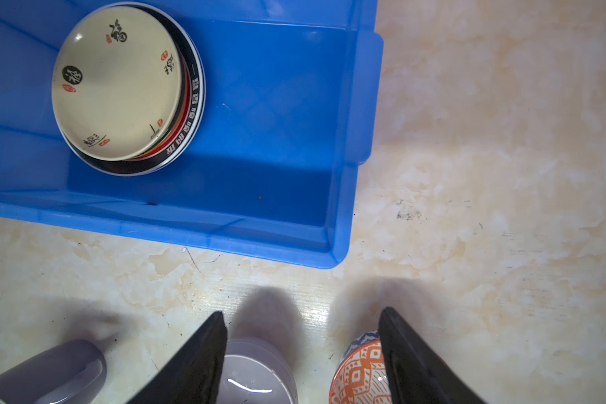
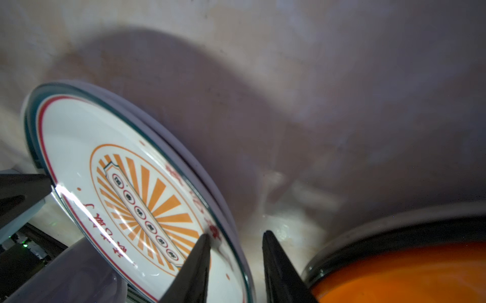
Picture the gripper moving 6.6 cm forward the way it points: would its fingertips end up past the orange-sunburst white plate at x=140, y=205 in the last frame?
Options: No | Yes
Yes

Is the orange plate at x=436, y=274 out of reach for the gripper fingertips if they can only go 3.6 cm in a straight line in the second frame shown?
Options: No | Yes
Yes

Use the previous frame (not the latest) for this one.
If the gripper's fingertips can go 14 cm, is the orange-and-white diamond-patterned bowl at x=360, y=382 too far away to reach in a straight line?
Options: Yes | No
Yes

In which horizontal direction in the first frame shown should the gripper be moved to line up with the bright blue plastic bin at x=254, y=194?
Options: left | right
left

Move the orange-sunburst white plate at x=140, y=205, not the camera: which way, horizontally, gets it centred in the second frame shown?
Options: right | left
right

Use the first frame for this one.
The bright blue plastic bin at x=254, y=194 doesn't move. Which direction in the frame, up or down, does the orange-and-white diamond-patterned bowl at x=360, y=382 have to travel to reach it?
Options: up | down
up

